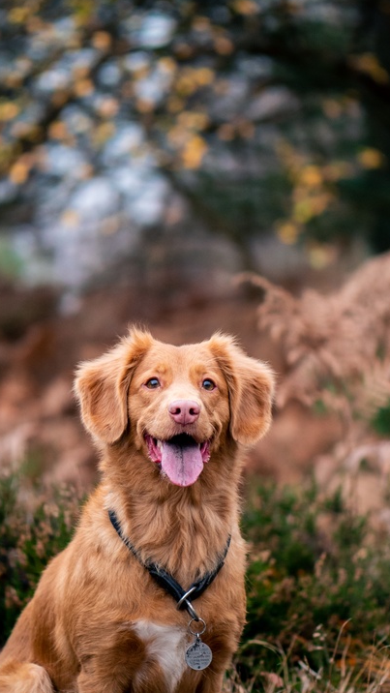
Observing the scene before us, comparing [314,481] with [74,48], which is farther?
[74,48]

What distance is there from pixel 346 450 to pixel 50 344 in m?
6.36

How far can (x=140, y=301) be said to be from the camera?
12.1 metres

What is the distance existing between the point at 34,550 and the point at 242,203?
22.4 ft

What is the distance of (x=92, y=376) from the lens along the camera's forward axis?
3.23m

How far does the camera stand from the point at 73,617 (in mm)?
2979

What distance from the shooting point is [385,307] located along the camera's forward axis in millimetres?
6466

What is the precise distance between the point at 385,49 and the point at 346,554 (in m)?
6.10

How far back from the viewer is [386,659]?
3.93 m

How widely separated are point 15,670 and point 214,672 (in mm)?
718

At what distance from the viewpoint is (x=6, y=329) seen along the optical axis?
481 inches

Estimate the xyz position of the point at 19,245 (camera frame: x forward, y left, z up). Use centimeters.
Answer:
(1154, 212, 122)

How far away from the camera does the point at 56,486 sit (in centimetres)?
506

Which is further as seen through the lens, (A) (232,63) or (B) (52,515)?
(A) (232,63)

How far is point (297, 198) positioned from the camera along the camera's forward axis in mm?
9658

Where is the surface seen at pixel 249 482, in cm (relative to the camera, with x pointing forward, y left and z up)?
(584, -33, -84)

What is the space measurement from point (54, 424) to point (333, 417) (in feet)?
9.71

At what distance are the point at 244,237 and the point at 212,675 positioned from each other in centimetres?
794

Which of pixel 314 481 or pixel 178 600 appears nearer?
pixel 178 600

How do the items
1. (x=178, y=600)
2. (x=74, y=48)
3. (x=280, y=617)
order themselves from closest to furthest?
(x=178, y=600) < (x=280, y=617) < (x=74, y=48)

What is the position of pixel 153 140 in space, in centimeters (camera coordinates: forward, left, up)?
(904, 39, 194)

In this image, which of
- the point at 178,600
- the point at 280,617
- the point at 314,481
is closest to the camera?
the point at 178,600

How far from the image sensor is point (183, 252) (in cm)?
1243
